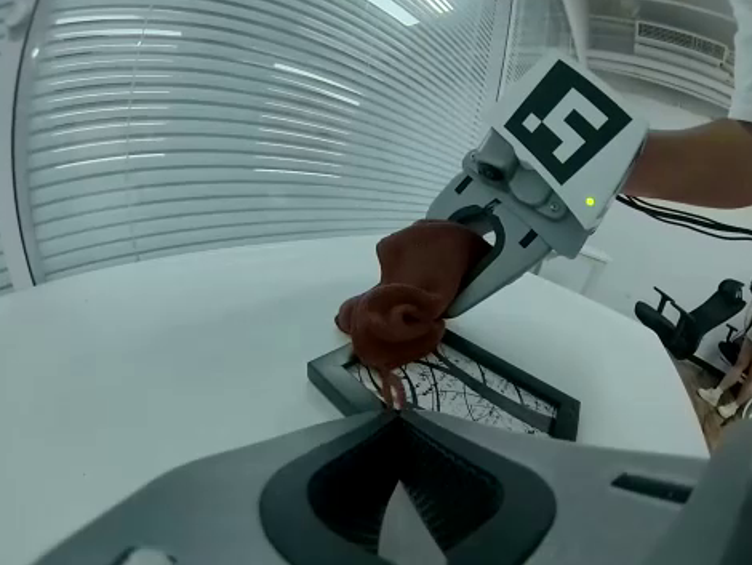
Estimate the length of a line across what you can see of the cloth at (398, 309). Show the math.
Physical size ≈ 12.1 cm
Endpoints: (367, 364), (450, 222)
Size in pixels = sqrt((450 - 367)^2 + (364 - 222)^2) = 164 px
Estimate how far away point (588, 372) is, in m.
0.204
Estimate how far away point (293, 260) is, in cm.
32.0
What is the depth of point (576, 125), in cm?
9.3
